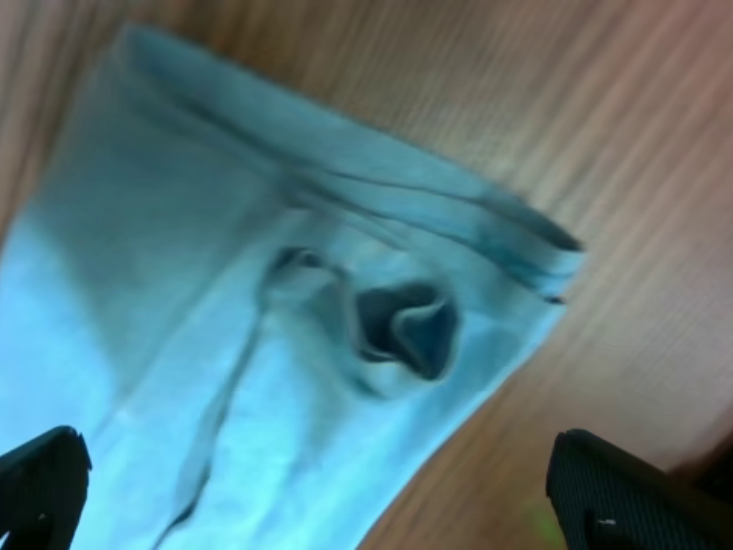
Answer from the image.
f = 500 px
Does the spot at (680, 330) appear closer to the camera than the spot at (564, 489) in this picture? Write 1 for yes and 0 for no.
0

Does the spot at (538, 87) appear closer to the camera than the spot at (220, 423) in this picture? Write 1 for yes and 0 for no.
1

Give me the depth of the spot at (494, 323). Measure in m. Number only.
0.171

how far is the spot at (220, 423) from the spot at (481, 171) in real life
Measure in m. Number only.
0.124

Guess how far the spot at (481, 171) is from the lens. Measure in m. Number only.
0.155

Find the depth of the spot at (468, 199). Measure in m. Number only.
0.159

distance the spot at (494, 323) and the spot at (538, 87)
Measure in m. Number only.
0.074

